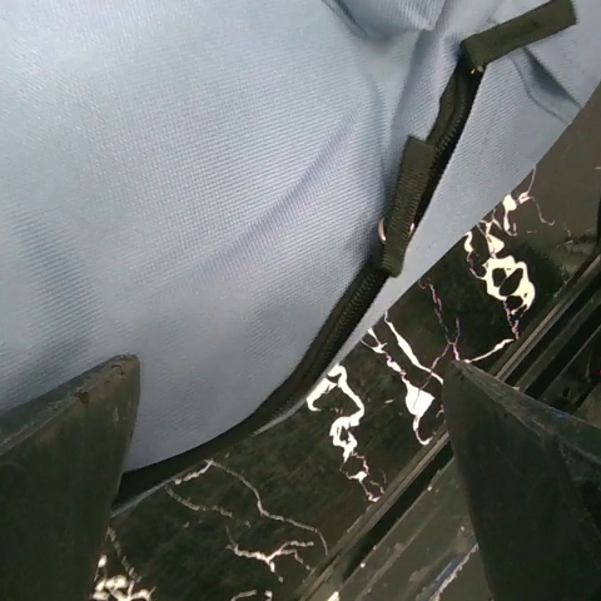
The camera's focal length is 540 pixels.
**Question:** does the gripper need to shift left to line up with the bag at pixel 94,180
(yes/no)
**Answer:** Yes

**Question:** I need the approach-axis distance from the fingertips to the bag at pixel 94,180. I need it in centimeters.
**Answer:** 3.2

